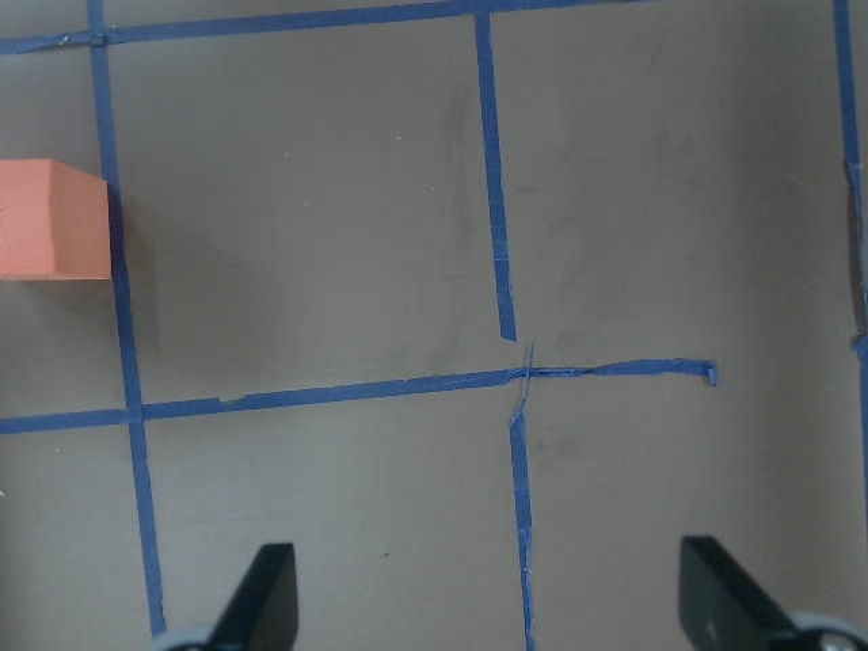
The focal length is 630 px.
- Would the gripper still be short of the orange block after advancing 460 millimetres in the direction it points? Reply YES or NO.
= NO
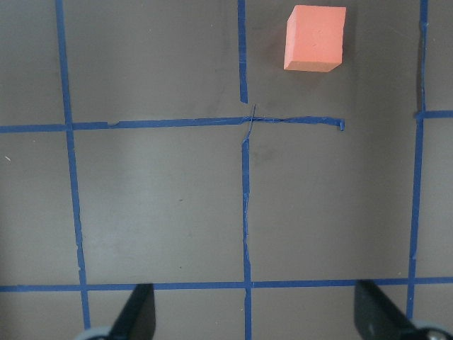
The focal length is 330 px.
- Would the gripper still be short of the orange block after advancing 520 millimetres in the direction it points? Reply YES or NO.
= NO
